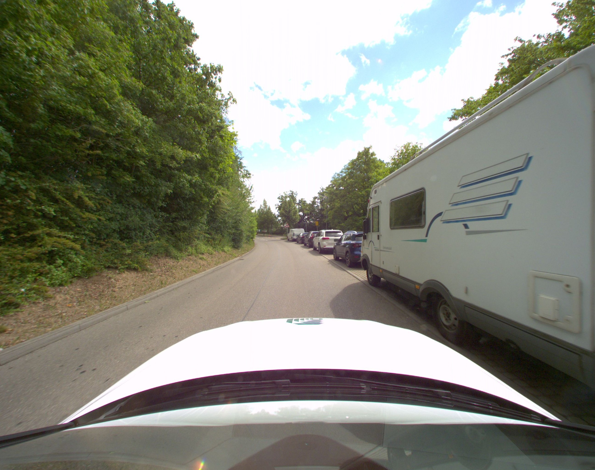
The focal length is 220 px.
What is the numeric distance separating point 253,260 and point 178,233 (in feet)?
16.8

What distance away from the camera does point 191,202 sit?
9.86m

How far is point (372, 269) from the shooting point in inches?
225

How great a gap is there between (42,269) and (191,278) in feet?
12.1

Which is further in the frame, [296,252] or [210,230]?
[296,252]

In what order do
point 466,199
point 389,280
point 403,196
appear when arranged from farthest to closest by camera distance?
point 389,280
point 403,196
point 466,199

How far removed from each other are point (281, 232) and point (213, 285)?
5261 cm

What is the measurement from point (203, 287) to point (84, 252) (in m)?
2.89

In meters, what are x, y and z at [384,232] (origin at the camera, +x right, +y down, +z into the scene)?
(1.85, -0.03, 4.96)

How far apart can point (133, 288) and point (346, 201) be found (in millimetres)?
22374

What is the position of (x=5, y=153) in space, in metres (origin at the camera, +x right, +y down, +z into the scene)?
(-4.92, -1.31, 3.70)

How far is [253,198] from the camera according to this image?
59.7 ft

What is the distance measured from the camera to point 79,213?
4920 millimetres

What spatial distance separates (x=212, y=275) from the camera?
8858mm

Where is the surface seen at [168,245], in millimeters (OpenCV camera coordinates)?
(-5308, 482, 8879)

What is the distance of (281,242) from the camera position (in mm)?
34718

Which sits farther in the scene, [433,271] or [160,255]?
[160,255]

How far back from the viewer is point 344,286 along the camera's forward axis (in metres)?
6.38

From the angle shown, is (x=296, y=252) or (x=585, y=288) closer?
(x=585, y=288)

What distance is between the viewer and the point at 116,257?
6.07 meters

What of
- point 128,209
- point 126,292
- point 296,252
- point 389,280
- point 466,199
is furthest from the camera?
point 296,252

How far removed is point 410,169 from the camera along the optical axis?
150 inches

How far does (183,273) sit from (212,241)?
6.01 metres
